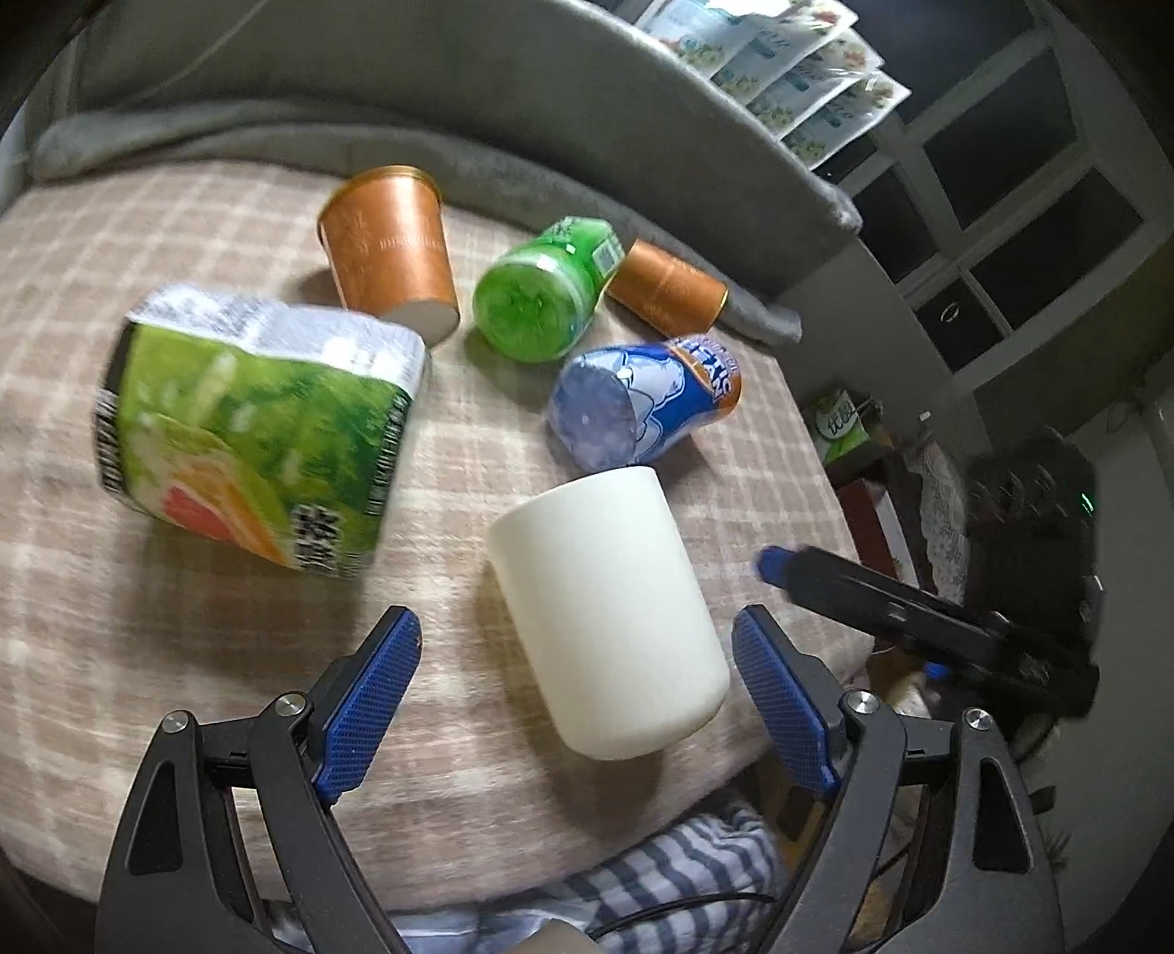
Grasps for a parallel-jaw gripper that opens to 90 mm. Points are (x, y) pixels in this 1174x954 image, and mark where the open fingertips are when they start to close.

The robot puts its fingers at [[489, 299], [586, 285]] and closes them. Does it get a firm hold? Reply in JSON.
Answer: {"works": false, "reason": "finger_hits_object"}

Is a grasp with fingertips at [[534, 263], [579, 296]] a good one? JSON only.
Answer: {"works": false, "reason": "too_narrow"}

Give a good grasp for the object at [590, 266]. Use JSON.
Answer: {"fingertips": [[508, 247], [605, 315]]}

